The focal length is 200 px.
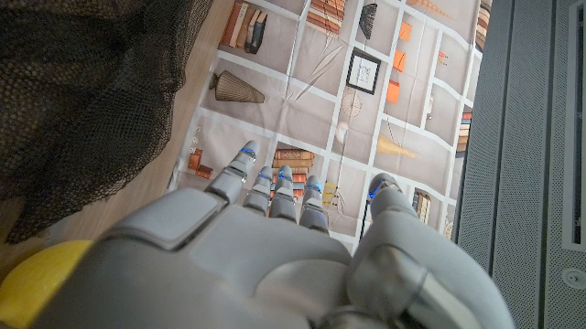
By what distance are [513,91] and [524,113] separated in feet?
0.558

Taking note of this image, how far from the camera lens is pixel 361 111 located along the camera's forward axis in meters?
0.607

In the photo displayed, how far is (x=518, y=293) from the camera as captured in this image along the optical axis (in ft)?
3.282

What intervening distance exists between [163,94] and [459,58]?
90.5 cm

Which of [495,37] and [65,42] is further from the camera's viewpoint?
[495,37]

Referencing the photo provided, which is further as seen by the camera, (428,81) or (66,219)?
(428,81)

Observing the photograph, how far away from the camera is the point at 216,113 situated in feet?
1.651

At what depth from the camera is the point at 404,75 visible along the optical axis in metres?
0.650

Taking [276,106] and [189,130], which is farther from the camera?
[276,106]

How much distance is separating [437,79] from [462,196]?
3.366ft

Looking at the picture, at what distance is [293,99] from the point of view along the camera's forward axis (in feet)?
1.822

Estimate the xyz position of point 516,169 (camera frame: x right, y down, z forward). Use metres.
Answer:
(1.237, -0.011, 1.144)

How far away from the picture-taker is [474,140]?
1388 millimetres

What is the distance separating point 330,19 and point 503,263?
1.403 meters

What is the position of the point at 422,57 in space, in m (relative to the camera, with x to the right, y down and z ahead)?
(0.414, -0.349, 0.670)

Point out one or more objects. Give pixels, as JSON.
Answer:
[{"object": "yellow lemon", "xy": [33, 280]}]

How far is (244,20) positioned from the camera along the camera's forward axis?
53.6cm

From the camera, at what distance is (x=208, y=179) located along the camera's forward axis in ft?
1.611
